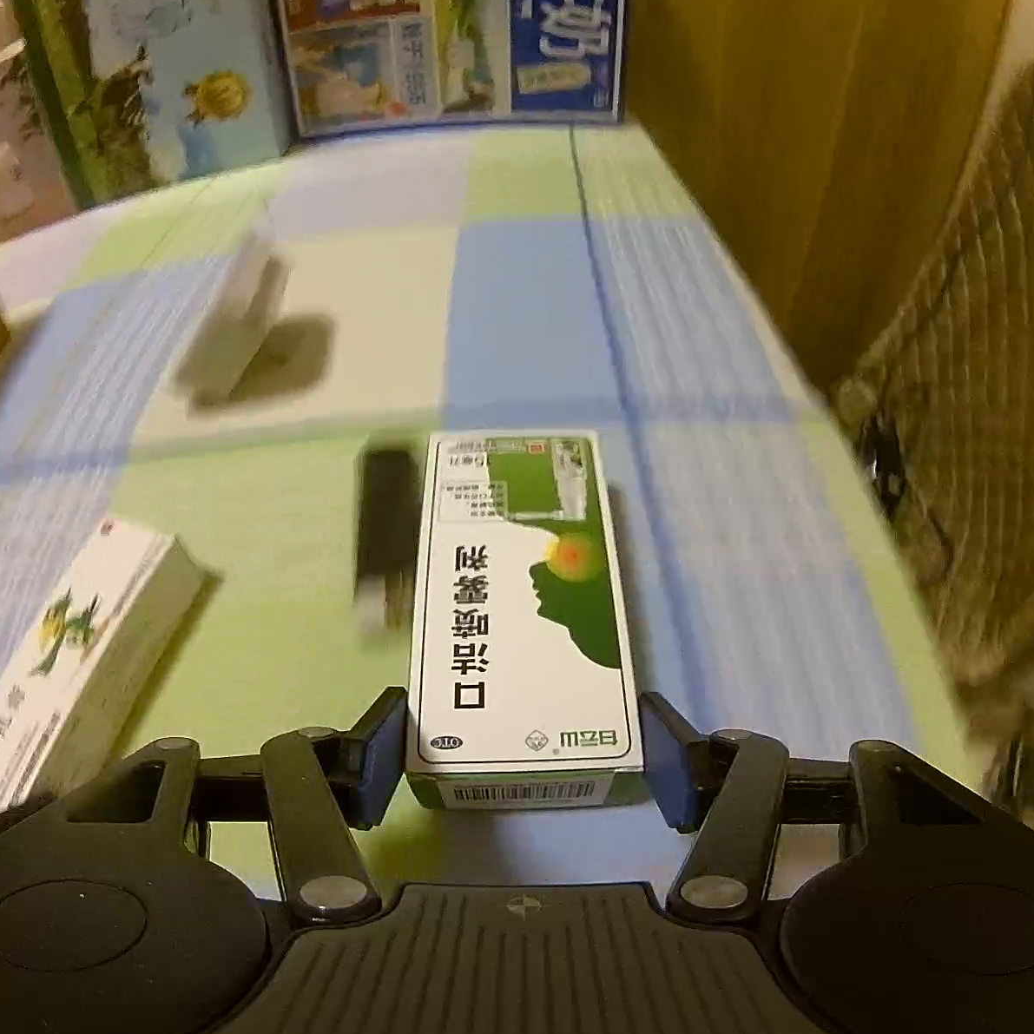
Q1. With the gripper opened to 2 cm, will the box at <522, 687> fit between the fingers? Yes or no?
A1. No

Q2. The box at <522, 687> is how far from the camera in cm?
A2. 13.6

